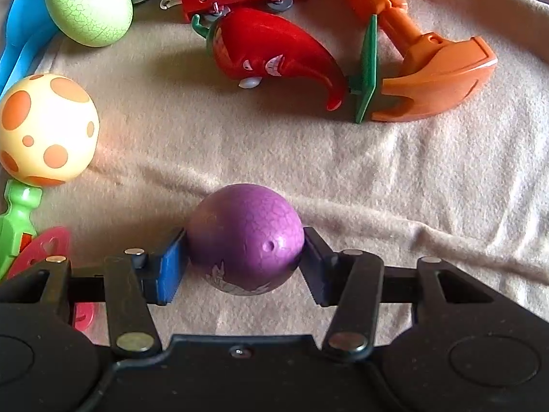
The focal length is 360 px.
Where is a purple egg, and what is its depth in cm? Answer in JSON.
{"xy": [246, 239], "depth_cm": 10.8}
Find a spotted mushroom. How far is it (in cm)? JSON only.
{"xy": [46, 129], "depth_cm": 14.7}
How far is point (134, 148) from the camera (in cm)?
19.1
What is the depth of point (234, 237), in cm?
10.9
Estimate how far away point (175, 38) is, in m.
0.21
